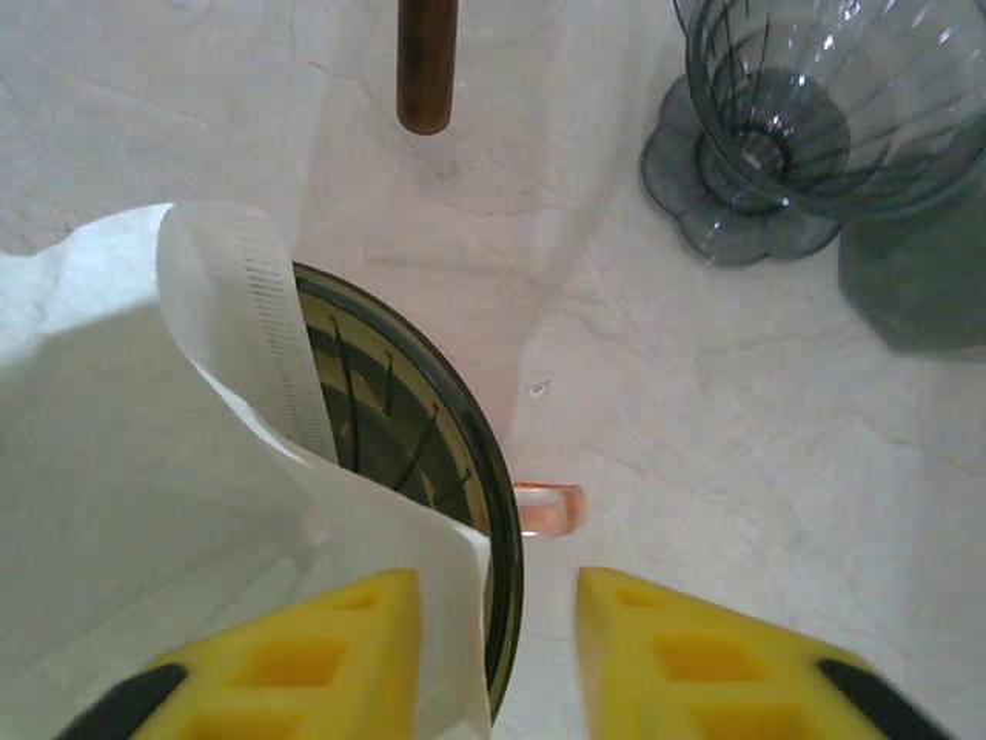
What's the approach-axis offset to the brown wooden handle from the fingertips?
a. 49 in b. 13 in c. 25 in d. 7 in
d
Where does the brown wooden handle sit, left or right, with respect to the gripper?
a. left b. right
a
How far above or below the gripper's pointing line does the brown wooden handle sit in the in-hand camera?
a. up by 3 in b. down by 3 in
a
